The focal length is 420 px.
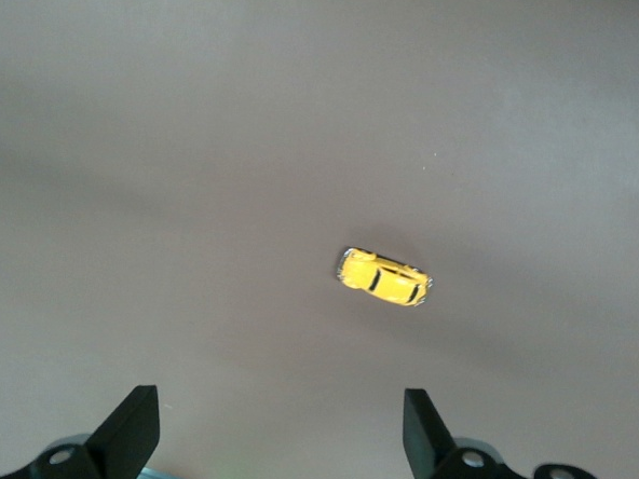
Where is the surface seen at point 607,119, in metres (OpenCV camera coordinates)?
(0.317, -0.133, 0.463)

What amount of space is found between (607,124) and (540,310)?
0.231m

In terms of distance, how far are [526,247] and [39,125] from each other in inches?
23.18

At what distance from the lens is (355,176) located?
48.5 centimetres

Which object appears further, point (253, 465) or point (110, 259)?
point (253, 465)

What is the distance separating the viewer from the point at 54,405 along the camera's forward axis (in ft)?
1.922

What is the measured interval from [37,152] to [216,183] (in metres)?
0.211

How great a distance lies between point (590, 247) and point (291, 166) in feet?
1.226

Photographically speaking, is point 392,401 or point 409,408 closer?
point 409,408

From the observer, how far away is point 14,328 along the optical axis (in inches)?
21.59

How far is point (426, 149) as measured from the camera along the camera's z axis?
18.70 inches

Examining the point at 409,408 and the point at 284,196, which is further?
the point at 284,196

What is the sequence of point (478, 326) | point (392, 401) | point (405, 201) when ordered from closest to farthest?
1. point (405, 201)
2. point (478, 326)
3. point (392, 401)

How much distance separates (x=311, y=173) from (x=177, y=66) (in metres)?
0.185

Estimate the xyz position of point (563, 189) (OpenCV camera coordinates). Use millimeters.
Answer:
(284, -58, 487)

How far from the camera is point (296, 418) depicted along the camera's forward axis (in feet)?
1.931

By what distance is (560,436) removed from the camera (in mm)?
591

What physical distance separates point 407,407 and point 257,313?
1.369 feet

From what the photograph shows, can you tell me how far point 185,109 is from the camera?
46.3 centimetres

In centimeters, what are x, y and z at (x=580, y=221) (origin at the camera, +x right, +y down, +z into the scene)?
(31.0, -2.1, 49.8)

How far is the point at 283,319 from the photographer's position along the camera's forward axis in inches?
21.33

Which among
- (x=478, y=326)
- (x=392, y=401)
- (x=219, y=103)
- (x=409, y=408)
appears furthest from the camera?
(x=392, y=401)

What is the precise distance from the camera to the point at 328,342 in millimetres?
552
